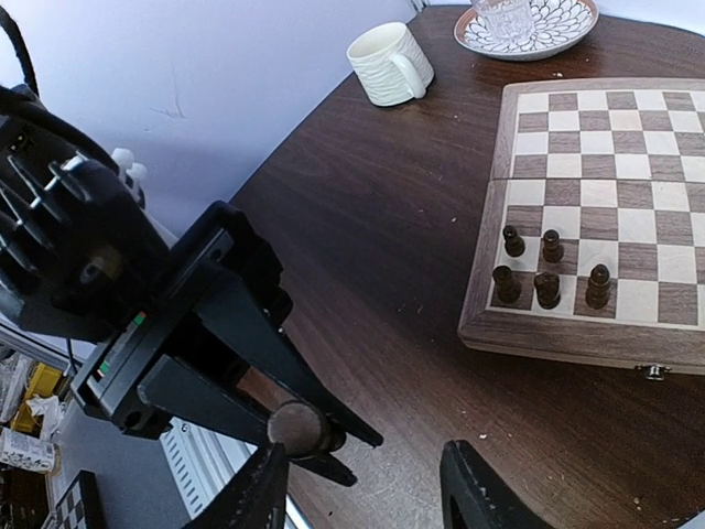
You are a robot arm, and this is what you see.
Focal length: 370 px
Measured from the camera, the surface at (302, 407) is 10.2 centimetres away.
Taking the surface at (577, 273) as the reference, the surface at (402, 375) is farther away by 5.9 centimetres.
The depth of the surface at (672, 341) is 17.6 centimetres.
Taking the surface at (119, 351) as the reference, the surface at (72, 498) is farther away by 26.8 centimetres.
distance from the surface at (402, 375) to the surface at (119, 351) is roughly 22.4 centimetres
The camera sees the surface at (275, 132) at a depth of 63.8 centimetres.
